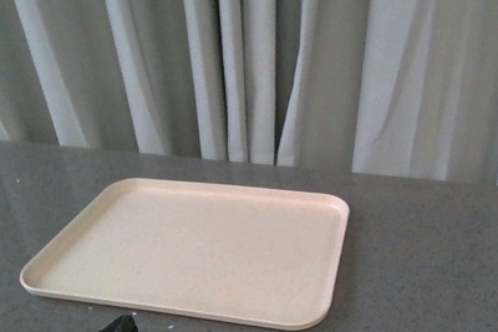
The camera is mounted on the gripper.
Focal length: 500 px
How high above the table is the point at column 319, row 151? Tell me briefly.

It's 2.2 cm up.

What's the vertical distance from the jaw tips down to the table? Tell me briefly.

The drop is 23.5 cm.

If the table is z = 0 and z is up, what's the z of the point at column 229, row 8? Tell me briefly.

Its height is 21.0 cm.

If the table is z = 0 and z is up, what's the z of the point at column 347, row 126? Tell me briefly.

Its height is 6.0 cm.

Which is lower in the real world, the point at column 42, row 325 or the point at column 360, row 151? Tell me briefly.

It's the point at column 42, row 325.

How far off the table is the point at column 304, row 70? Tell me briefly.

It's 14.0 cm up.

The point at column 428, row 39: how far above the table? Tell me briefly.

It's 18.6 cm up.

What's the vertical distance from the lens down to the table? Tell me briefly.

It's 30.8 cm up.

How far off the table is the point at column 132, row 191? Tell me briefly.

Its height is 0.0 cm.

